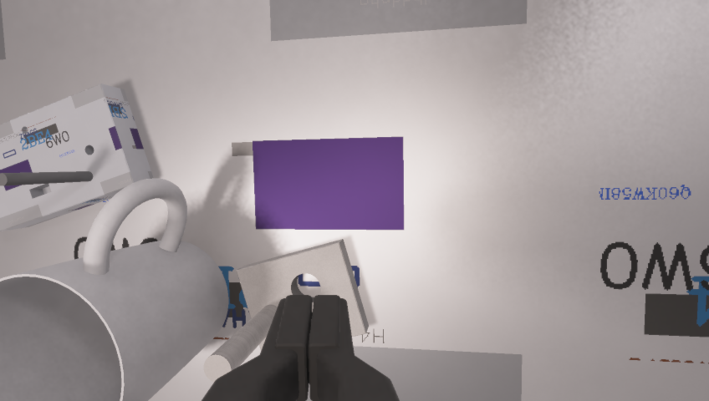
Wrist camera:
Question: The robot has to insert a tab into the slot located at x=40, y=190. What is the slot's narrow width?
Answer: About 6 mm.

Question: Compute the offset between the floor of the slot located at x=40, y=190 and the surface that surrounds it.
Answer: About 9 mm.

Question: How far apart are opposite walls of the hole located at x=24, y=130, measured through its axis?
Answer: About 4 mm.

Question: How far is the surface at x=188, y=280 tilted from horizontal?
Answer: About 87 deg.

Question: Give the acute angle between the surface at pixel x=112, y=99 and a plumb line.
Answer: About 0 deg.

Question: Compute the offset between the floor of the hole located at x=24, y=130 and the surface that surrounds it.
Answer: About 3 mm.

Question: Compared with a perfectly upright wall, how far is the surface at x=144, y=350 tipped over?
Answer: About 1 deg.

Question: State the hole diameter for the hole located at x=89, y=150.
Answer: About 6 mm.

